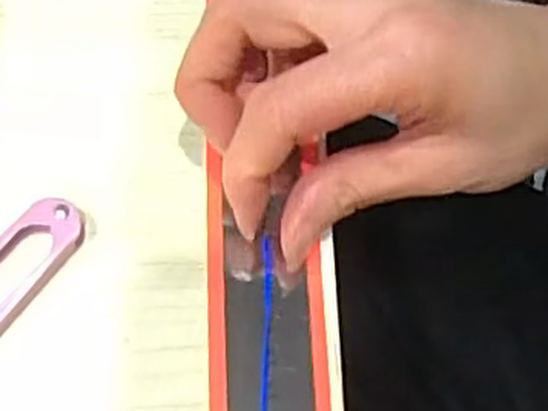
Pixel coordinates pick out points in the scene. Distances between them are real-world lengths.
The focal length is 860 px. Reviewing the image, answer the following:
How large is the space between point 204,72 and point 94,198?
0.058 meters

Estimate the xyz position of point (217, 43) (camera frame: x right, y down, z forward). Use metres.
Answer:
(-0.016, -0.044, 0.237)

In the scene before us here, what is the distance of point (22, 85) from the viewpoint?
0.928 feet

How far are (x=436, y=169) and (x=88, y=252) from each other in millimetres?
108

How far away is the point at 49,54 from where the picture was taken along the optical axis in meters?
0.290

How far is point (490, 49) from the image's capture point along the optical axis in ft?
0.742

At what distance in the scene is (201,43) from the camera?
23.8cm

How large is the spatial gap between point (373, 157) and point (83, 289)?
9.5cm

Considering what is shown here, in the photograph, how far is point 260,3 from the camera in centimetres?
23.5

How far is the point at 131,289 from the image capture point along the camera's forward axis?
25.7 centimetres

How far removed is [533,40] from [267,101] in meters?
0.077

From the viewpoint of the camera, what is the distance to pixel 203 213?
26.8cm

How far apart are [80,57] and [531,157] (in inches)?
5.92

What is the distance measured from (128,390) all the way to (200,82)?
9.0 centimetres

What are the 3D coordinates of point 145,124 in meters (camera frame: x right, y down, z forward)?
(-0.042, -0.026, 0.280)

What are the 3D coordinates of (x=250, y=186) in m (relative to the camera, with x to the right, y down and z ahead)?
(-0.006, -0.005, 0.233)

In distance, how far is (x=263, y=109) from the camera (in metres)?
0.223

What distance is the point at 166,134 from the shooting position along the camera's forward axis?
0.916ft
